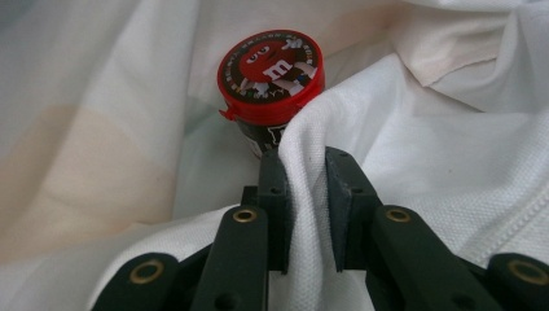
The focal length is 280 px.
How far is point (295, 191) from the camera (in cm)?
8.5
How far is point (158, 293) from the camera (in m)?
0.051
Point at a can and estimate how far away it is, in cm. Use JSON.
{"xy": [271, 79], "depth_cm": 15.6}
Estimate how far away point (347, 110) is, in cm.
12.2
